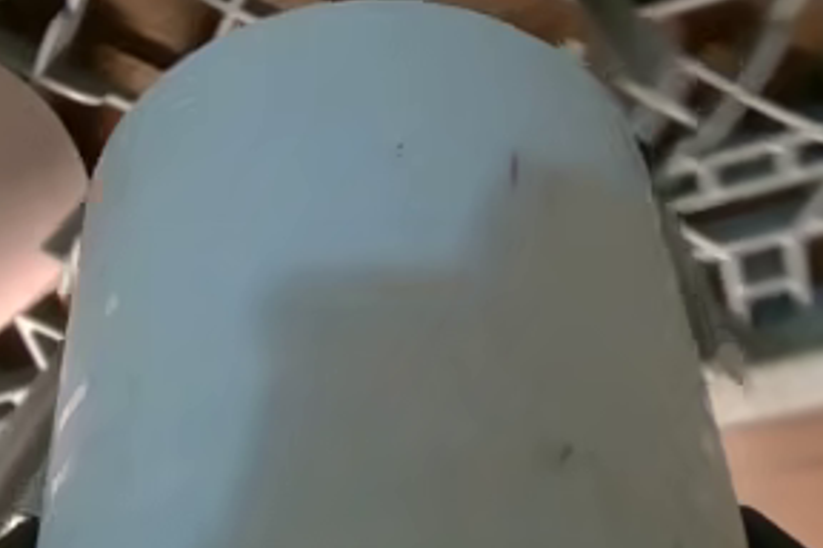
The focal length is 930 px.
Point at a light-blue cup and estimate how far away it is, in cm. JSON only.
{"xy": [378, 318], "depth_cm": 7.4}
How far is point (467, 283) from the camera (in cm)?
7.7
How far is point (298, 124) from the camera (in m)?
0.086
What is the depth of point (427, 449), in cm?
7.0
